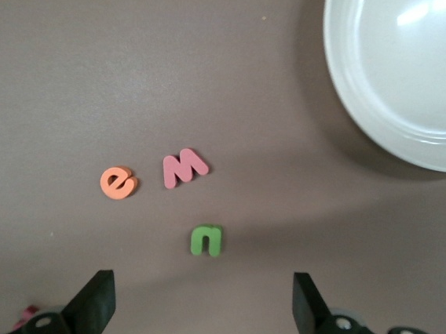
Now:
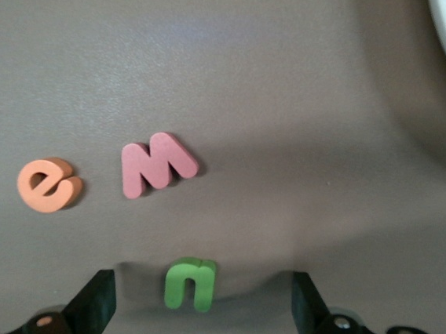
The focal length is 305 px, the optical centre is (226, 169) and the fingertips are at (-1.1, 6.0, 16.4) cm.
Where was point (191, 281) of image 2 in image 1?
[207, 237]
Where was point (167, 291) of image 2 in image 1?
[192, 244]
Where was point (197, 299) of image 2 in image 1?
[211, 248]
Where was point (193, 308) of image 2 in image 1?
[208, 255]
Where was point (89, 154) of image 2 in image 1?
[142, 162]
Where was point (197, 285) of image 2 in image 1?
[210, 240]
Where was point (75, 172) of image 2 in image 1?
[133, 174]
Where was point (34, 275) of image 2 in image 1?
[108, 240]
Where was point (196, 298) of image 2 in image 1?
[210, 247]
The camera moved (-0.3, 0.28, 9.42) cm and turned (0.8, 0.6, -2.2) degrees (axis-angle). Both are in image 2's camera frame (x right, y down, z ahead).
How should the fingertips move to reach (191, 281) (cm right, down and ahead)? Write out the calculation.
Same point in image 1: (207, 237)
Lens distortion: small
Without the rotation = (207, 237) rotated by (-0.8, -0.6, 2.2) degrees = (201, 241)
Parallax in y = 241 − 281 = -40 px
Pixels from centre = 241 − 169 = 72 px
Depth = (focal length × move down − pixels from centre × move ahead) / parallax = (305 × 0.28 − 72 × 9.42) / (-40) = (85.4 − 678.24) / (-40) = -592.84 / (-40) = 14.8 cm
Right of the camera = (x − centre x) × depth / focal length = (191 − 226) × 14.8 / 305 = -1.7 cm
Down from the camera = (y − centre y) × depth / focal length = (281 − 169) × 14.8 / 305 = 5.4 cm
Offset = (right, down, depth) − fingertips = (-1.7, 5.4, 14.8) − (-1.1, 6.0, 16.4) = (-0.6, -0.6, -1.6) cm
Between the fingers? yes
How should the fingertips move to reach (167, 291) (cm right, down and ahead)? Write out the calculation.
Same point in image 1: (192, 244)
Lens distortion: small
Without the rotation = (192, 244) rotated by (-0.8, -0.6, 2.2) degrees = (186, 247)
Parallax in y = 247 − 291 = -44 px
Pixels from centre = 247 − 169 = 78 px
Depth = (focal length × move down − pixels from centre × move ahead) / parallax = (305 × 0.28 − 78 × 9.42) / (-44) = (85.4 − 734.76) / (-44) = -649.36 / (-44) = 14.8 cm
Right of the camera = (x − centre x) × depth / focal length = (167 − 226) × 14.8 / 305 = -2.9 cm
Down from the camera = (y − centre y) × depth / focal length = (291 − 169) × 14.8 / 305 = 5.9 cm
Offset = (right, down, depth) − fingertips = (-2.9, 5.9, 14.8) − (-1.1, 6.0, 16.4) = (-1.8, -0.1, -1.6) cm
Between the fingers? yes
